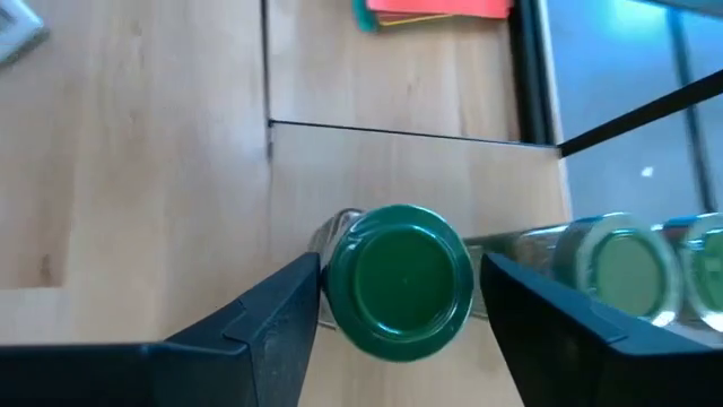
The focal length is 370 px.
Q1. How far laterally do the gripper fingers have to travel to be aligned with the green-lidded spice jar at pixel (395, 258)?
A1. 0.003 m to the left

